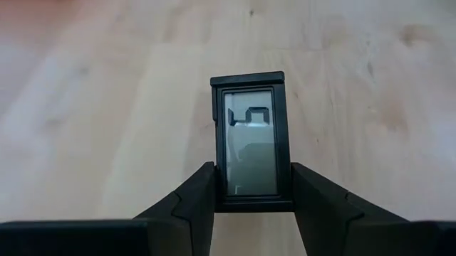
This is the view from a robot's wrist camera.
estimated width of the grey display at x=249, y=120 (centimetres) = 2
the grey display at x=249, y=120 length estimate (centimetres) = 5
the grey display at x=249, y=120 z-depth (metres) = 0.10
